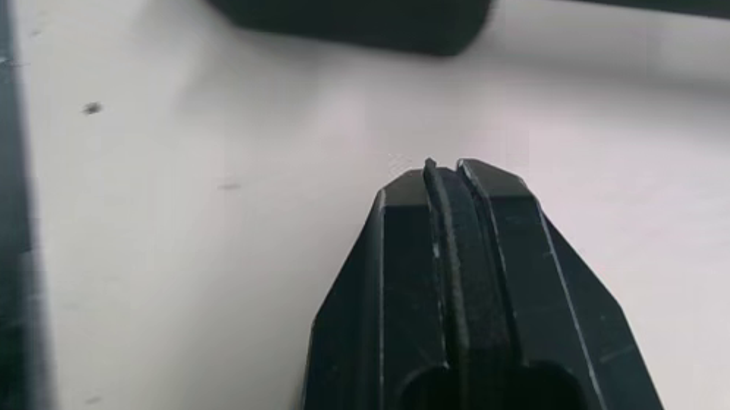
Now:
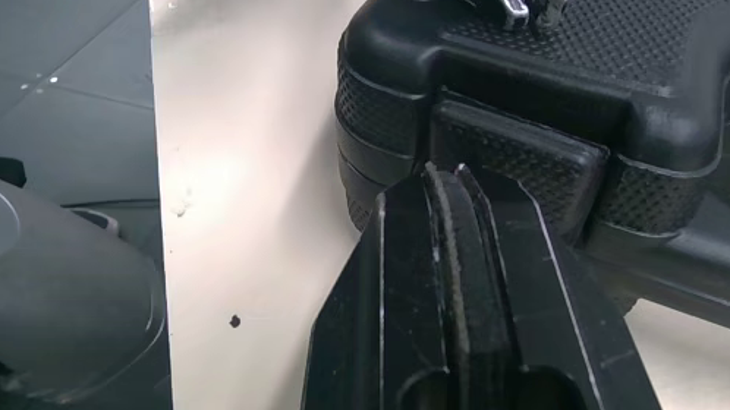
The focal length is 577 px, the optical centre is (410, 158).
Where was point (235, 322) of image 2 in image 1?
[93, 109]
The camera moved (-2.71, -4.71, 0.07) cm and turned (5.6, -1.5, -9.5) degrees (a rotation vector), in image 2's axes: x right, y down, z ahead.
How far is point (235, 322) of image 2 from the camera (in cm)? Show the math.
Match in image 1: (93, 109)
Lens distortion: small
With the camera's turn undone = (93, 109) rotated by (-5.6, 1.5, 9.5) degrees = (122, 116)
Shift in y = 116 - 322 = -206 px
Pixels from centre = 116 - 158 = -42 px
Depth = (focal length * move down - pixels from centre * move ahead) / shift = (577 * (-4.71) - (-42) * 0.07) / (-206) = (-2717.67 - (-2.94)) / (-206) = -2714.73 / (-206) = 13.2 cm
